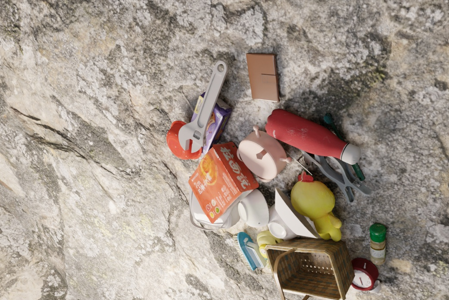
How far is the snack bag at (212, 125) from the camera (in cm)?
112.9
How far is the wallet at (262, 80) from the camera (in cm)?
98.3
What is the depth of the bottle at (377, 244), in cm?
102.6
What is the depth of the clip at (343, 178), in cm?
96.9
